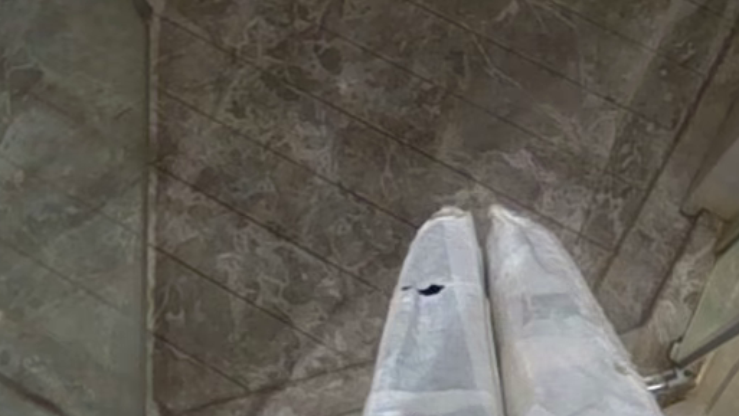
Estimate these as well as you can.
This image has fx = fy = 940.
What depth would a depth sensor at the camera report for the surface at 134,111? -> 1011 millimeters
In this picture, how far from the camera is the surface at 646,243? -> 992 millimeters
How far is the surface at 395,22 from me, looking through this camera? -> 1080 millimeters
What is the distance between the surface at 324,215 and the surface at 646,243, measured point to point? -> 343 millimeters
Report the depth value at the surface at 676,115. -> 1035 millimeters
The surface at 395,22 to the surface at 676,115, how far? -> 329 millimeters
